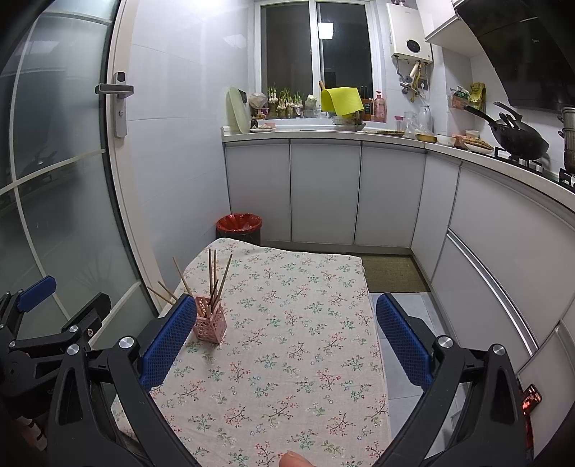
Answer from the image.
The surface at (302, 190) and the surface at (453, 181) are 83.0 cm apart.
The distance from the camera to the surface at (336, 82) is 150.1 cm.
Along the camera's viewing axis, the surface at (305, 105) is 156.5 cm out.
